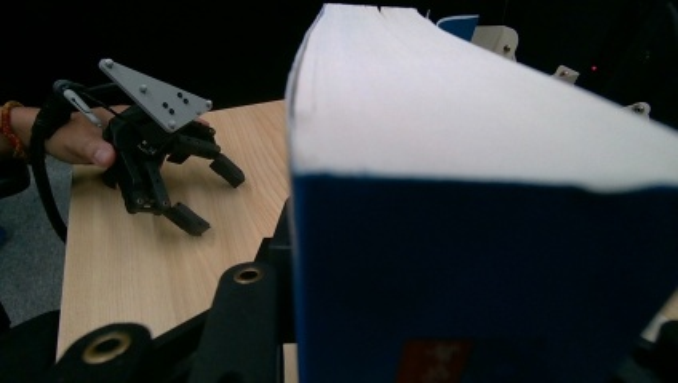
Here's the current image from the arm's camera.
Which has the larger distance to the camera, the spot at (602,51) or the spot at (69,230)?
Answer: The farther one is the spot at (602,51).
What depth does the camera see the spot at (183,102) at?
Answer: Somewhere near 31.0 cm.
Could you tell me how far apart the spot at (69,230) and the spot at (638,19) really are?
Answer: The distance is about 169.0 cm.
